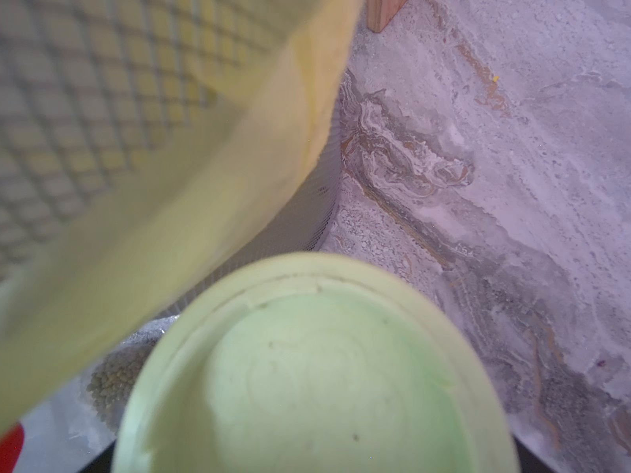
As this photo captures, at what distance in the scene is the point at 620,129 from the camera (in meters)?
0.19

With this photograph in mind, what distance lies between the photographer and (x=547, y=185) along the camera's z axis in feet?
0.62

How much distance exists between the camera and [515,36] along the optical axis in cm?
21.3

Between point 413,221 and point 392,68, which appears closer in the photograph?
point 413,221

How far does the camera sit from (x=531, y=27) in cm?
21.2

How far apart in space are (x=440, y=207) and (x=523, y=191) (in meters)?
0.06

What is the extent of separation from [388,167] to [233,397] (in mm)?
184

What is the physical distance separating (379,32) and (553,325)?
0.25m

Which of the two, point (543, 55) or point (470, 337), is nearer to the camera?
point (470, 337)

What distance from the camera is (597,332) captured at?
168mm

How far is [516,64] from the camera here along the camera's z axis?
0.685 ft

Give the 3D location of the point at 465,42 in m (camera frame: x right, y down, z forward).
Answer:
(0.124, -0.150, 0.219)

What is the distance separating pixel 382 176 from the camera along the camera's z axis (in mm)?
208

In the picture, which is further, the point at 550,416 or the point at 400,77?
the point at 400,77

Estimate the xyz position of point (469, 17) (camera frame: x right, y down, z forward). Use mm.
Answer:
(130, -173, 222)

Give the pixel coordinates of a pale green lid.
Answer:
(313,369)

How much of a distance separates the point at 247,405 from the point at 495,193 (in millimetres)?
205

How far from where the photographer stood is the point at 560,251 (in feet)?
0.59
